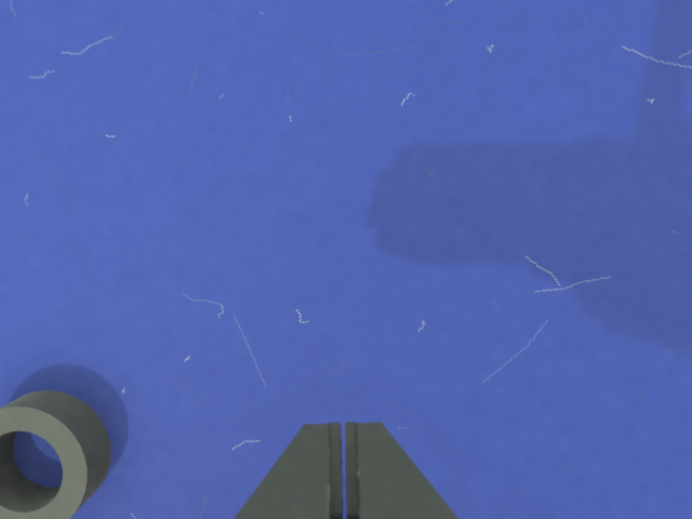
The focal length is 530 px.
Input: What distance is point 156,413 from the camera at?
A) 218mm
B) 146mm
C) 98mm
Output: A)
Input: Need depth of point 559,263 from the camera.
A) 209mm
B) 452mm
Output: A)
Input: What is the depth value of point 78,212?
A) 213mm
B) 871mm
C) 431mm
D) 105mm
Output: A)
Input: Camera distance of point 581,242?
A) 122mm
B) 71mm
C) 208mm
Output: C)
